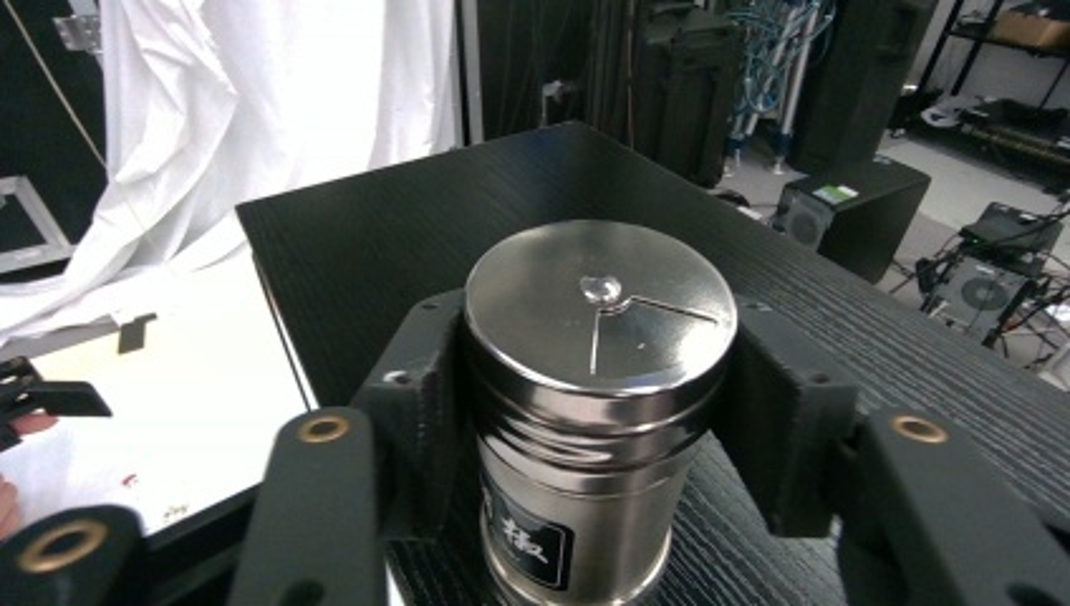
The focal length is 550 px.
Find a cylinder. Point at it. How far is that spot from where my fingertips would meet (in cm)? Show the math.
Where the fingertips would meet: pixel (578, 333), depth ≈ 11.2 cm
Cylinder: pixel (599, 309), depth ≈ 6.5 cm
Ahead = object depth - fingertip depth = 6.5 - 11.2 = -4.7 cm
Right of the fingertips ≈ -0.1 cm
Down from the fingertips ≈ -0.6 cm
Distance = sqrt(ahead^2 + right^2 + down^2) = sqrt((-4.7)^2 + (-0.1)^2 + (-0.6)^2) = 4.7 cm
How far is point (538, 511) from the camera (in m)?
0.073
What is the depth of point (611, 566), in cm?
8.1
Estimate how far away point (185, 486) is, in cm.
38.5
